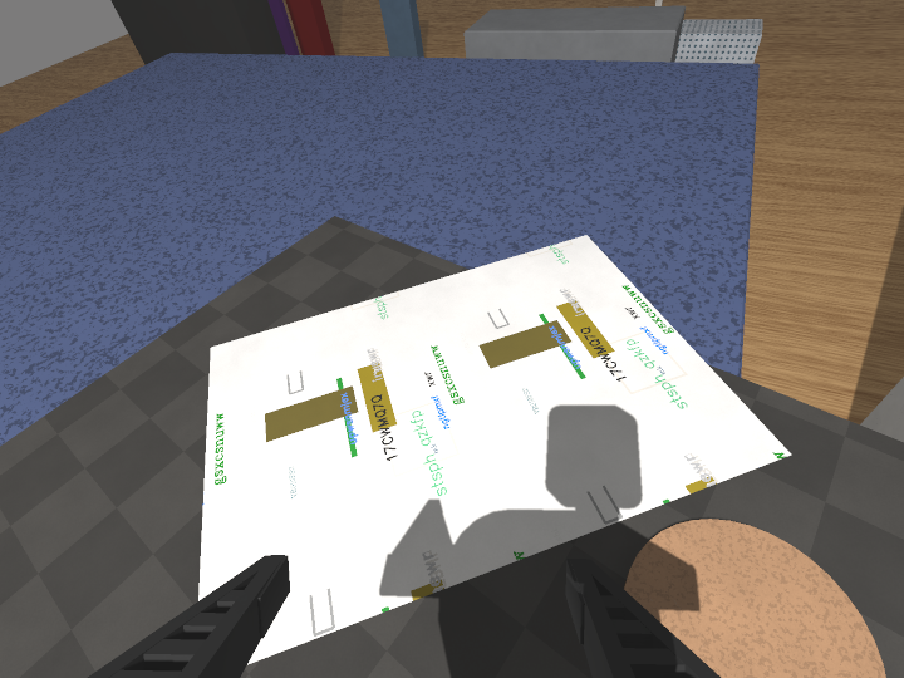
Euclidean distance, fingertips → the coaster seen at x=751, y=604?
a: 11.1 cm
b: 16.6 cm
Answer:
b
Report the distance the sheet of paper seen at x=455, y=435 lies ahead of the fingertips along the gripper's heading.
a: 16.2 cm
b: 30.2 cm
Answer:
a
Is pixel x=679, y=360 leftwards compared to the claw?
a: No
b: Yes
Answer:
a
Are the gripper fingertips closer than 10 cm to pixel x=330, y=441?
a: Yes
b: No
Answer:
b
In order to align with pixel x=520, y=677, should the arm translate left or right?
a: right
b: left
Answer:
a
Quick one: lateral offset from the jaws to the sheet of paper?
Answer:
Right 0.1 cm.
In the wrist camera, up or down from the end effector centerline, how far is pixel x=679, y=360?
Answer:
Up 1.6 cm.
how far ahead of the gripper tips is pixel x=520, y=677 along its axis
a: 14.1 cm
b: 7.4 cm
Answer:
b
